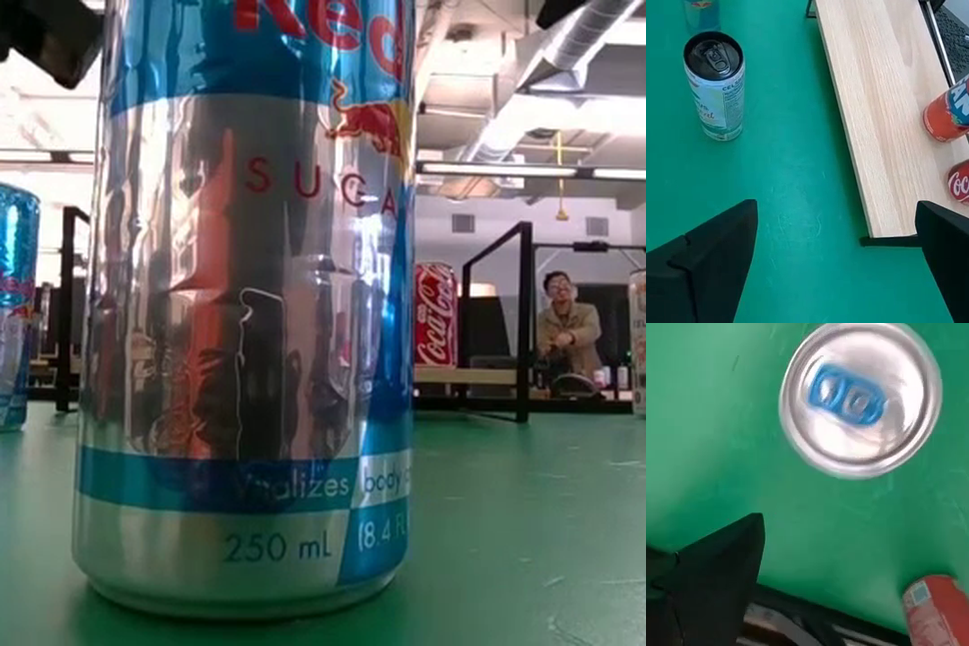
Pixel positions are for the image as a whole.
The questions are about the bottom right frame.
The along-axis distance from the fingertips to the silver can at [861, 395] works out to 14.5 centimeters.
